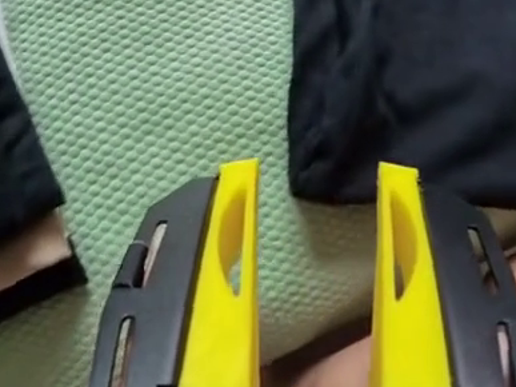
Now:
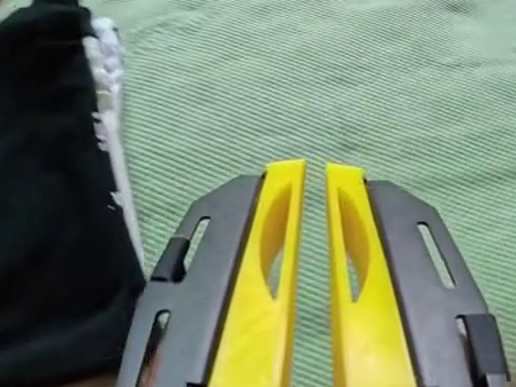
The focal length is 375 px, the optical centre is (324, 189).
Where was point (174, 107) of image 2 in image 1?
out of view
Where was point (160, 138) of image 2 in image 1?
out of view
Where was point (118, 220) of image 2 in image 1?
out of view
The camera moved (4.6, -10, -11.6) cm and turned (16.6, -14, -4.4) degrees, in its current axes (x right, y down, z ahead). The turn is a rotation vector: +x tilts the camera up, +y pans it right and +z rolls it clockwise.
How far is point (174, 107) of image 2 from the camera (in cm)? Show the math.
Same point in image 1: out of view, so can't triangulate
Depth by eye ≈ 47.0 cm
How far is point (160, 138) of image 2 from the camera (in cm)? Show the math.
Same point in image 1: out of view, so can't triangulate
Depth by eye ≈ 44.8 cm
